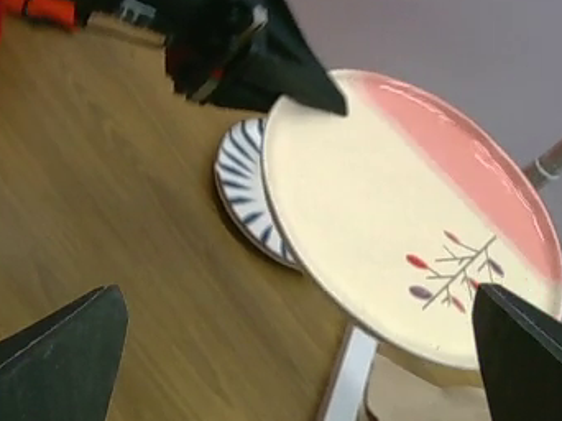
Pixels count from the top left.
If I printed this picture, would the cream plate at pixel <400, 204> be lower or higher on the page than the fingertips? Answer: In the picture, the cream plate at pixel <400, 204> appears higher than the fingertips.
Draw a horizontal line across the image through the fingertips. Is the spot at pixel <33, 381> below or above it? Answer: In the image, the spot at pixel <33, 381> is below the fingertips.
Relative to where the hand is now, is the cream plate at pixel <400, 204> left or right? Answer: I'm going with right.
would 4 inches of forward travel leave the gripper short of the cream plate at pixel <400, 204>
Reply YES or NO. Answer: YES
